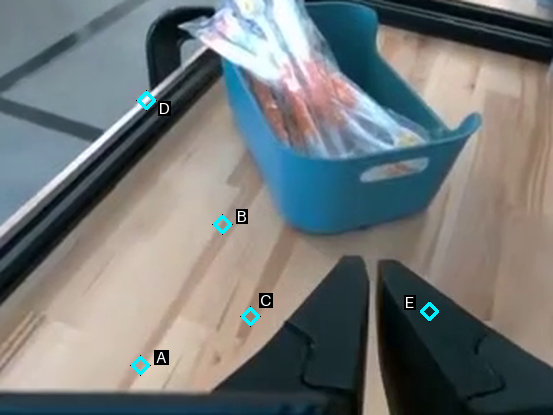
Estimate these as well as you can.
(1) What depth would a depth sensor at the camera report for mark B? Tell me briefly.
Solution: About 38.7 centimetres.
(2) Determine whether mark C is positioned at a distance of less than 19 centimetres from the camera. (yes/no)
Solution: No.
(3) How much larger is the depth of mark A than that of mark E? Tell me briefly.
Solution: Approximately 22.9 centimetres.
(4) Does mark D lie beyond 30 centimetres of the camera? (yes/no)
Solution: Yes.
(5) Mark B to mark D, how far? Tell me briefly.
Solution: Approximately 16.3 centimetres.
